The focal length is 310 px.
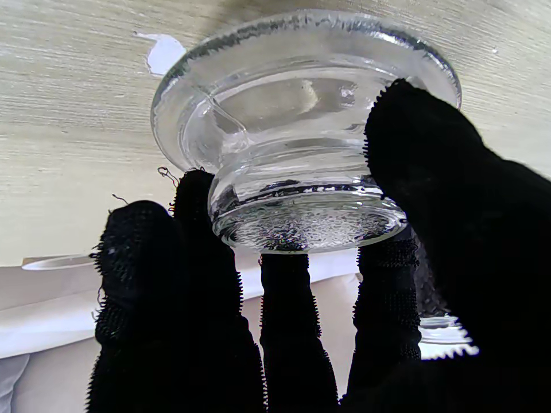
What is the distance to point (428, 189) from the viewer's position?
65mm

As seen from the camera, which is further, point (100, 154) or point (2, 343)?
point (2, 343)

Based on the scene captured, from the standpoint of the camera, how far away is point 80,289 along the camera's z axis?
533mm

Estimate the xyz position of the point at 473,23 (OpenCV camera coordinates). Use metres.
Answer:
(0.068, -0.063, 0.103)

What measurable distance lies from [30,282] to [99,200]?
39.8cm

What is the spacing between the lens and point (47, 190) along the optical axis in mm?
215

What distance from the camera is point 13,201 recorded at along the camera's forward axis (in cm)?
22.7

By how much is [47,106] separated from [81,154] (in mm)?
45

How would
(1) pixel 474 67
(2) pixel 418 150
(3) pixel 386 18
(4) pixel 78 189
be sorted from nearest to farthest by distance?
(2) pixel 418 150
(3) pixel 386 18
(1) pixel 474 67
(4) pixel 78 189

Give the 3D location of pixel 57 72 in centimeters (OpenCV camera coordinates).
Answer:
(-7.5, -4.6, 11.1)

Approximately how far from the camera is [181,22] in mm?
96

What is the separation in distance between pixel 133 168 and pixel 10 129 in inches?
2.35

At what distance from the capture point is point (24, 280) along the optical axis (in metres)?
0.52

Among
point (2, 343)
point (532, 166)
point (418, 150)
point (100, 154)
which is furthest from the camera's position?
point (2, 343)

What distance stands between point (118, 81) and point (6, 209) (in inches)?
7.57

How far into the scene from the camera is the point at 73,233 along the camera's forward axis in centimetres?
32.7

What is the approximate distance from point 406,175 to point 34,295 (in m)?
0.62

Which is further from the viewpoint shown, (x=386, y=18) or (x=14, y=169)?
(x=14, y=169)

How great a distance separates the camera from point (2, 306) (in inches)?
19.61

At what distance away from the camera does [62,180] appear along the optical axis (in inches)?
7.90

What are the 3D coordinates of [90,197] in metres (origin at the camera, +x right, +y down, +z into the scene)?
(-0.132, -0.007, 0.234)

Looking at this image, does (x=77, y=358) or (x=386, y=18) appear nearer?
(x=386, y=18)

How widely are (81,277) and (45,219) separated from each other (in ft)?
1.03
